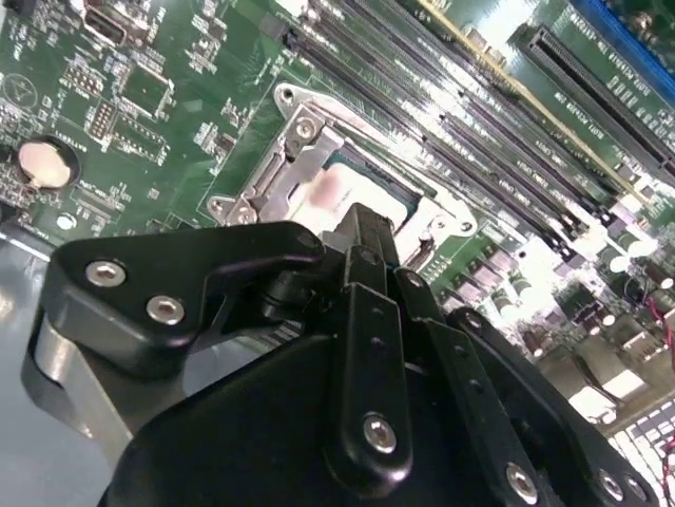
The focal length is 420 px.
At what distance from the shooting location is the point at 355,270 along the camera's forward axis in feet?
0.37

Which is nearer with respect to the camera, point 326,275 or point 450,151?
point 326,275

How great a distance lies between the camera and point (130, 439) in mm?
60

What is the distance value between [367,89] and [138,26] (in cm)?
8.6

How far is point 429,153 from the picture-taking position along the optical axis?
170 mm

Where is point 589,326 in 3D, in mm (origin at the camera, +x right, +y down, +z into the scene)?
(125, 37, 204)

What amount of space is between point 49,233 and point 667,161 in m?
0.27

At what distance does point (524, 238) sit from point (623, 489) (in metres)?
0.13

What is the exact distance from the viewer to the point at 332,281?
0.372 ft

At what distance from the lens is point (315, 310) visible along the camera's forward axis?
0.368 feet

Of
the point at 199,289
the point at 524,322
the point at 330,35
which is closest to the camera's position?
the point at 199,289

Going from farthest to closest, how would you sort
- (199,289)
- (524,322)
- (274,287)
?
(524,322) > (274,287) > (199,289)

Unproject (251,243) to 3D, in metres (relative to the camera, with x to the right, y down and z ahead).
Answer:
(-0.020, -0.002, 0.099)

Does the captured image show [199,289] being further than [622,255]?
No

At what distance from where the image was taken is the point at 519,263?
0.647ft

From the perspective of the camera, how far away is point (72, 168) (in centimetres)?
17.1

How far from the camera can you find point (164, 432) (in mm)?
56

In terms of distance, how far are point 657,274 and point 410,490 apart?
0.19m

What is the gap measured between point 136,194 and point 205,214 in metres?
0.03

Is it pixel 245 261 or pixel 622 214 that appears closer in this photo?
pixel 245 261

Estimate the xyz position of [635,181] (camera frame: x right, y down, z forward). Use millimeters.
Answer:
(127, -30, 175)

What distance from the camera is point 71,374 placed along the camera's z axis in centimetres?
7.0

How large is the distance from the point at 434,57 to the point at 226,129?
0.08 metres
